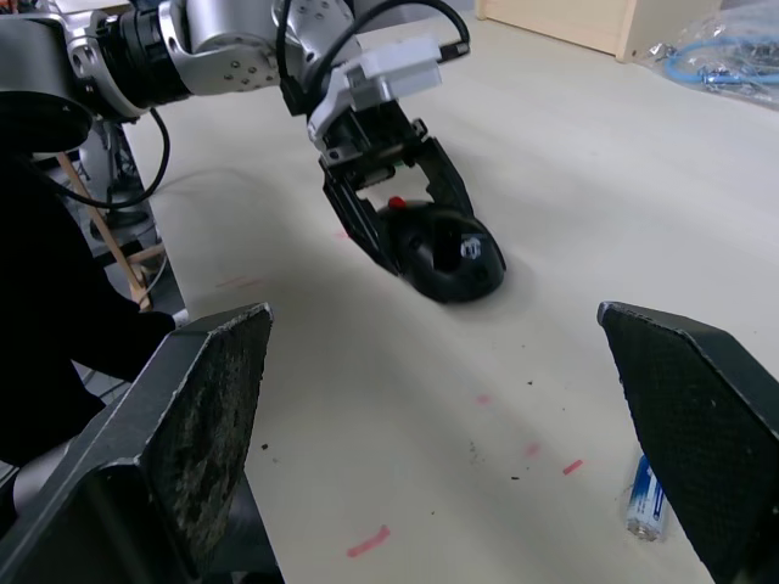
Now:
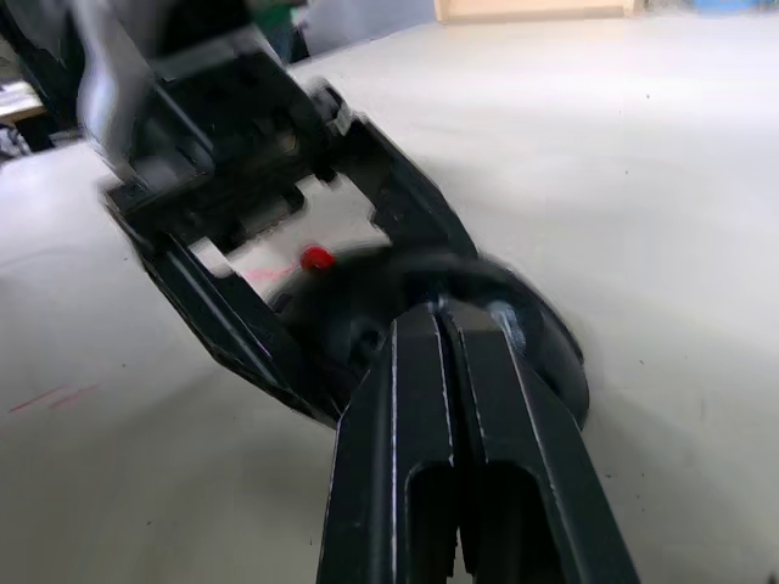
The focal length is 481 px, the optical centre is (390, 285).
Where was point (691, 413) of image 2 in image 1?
[529, 335]
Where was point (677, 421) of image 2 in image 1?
[521, 337]
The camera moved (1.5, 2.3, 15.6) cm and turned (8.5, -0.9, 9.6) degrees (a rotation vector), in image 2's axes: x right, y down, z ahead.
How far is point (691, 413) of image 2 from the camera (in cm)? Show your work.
Match in image 1: (529, 335)
Lens distortion: small
With the camera's turn undone = (529, 335) rotated by (-8.5, 0.9, -9.6) degrees = (553, 383)
Shift in x = 553 - 691 = -138 px
Pixels from centre = 553 - 390 = 163 px
Depth = (focal length · move right - pixels from centre · move ahead) / shift = (481 · 1.5 - 163 · 15.6) / (-138) = (721.5 - 2542.8) / (-138) = -1821.3 / (-138) = 13.2 cm
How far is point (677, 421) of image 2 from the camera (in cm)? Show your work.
Match in image 1: (521, 337)
Lens distortion: small
With the camera's turn undone = (521, 337) rotated by (-8.5, 0.9, -9.6) degrees = (546, 387)
Shift in x = 546 - 677 = -131 px
Pixels from centre = 546 - 390 = 156 px
Depth = (focal length · move right - pixels from centre · move ahead) / shift = (481 · 1.5 - 156 · 15.6) / (-131) = (721.5 - 2433.6) / (-131) = -1712.1 / (-131) = 13.1 cm
